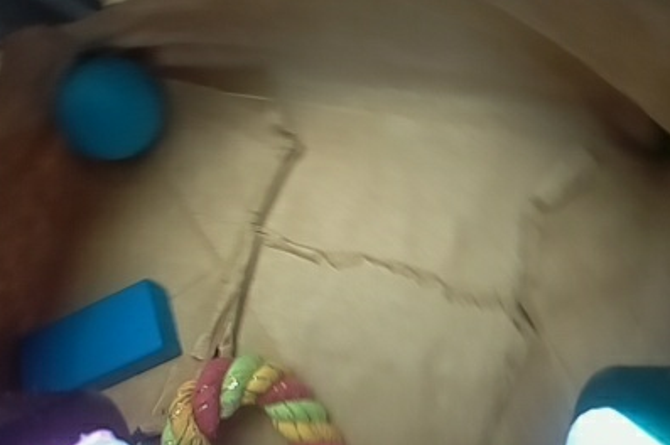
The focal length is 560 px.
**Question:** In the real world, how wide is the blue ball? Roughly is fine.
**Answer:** 4 cm

